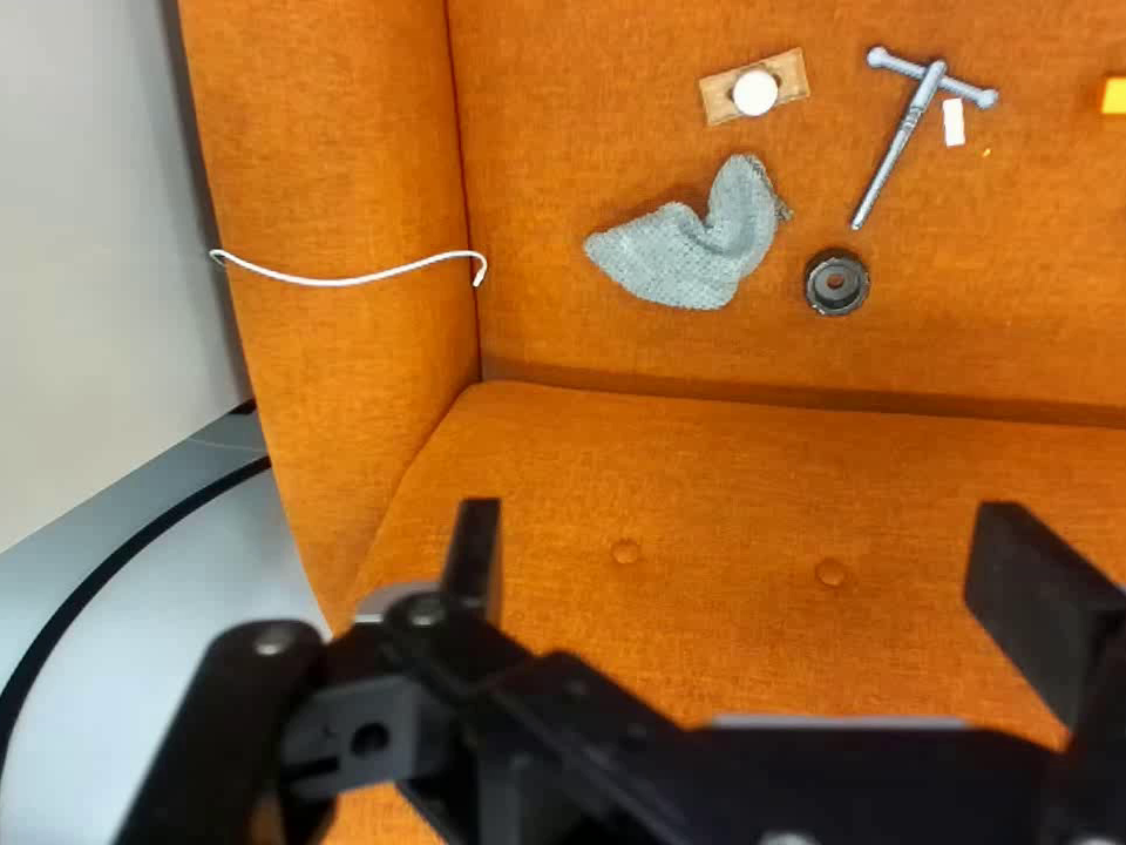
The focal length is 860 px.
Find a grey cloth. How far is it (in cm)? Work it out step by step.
Location: (697, 249)
Opposite edges: (624, 289), (781, 202)
Apparent span = sqrt((781 - 624)^2 + (289 - 202)^2) = 179 px
True span: about 17.0 cm
Depth = focal length * true span / apparent span = 860 * 17.0 / 179 = 81.7 cm
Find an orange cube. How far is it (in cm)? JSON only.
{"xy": [1123, 97], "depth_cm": 69.5}
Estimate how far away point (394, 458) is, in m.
0.904
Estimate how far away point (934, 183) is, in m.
0.782
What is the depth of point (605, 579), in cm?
72.9
